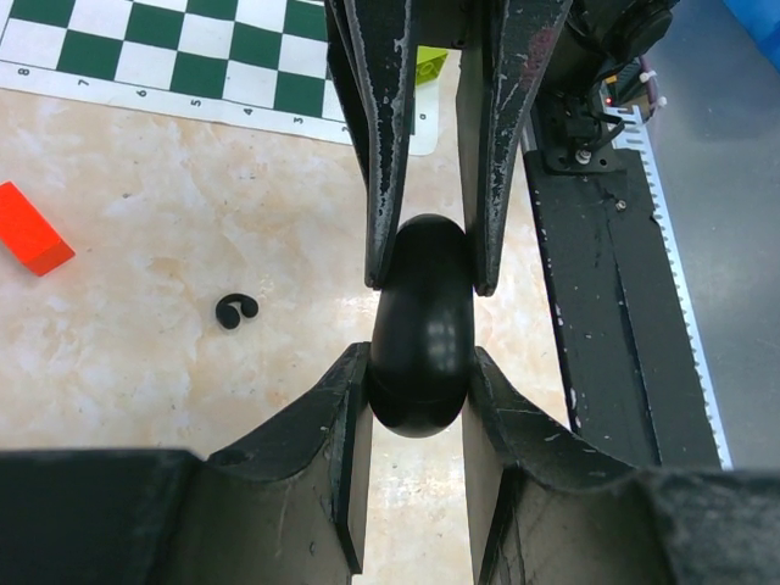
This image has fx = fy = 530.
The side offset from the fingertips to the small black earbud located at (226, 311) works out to 0.123 m left.
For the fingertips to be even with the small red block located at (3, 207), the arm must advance 0.154 m.
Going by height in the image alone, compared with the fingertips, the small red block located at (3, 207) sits higher.
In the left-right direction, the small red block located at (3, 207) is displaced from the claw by 0.244 m left.
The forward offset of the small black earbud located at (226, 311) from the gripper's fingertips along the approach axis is 0.129 m.
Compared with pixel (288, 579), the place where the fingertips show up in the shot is higher.
